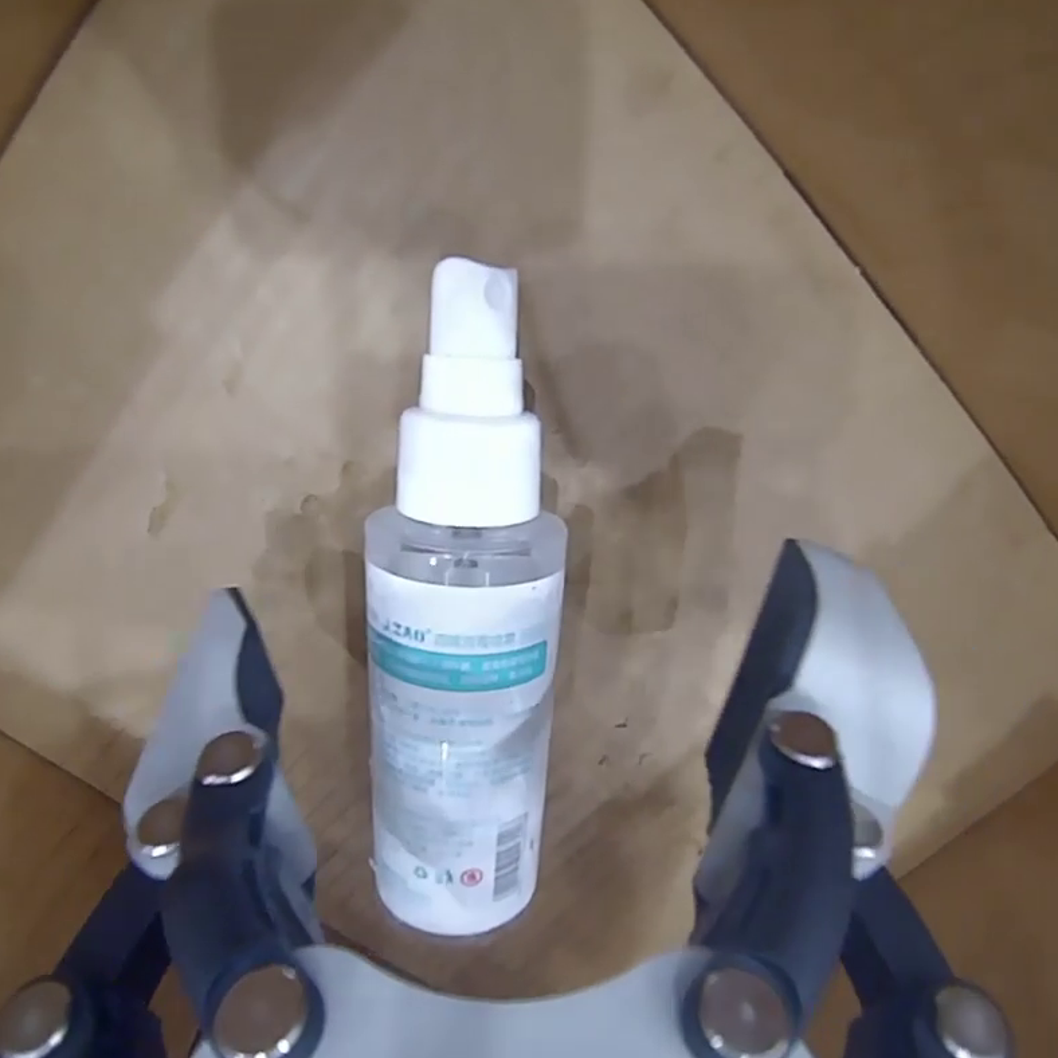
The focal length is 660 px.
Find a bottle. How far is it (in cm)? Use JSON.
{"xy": [466, 561], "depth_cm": 11.7}
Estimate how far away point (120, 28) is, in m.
0.117
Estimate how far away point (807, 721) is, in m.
0.080
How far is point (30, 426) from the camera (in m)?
0.140
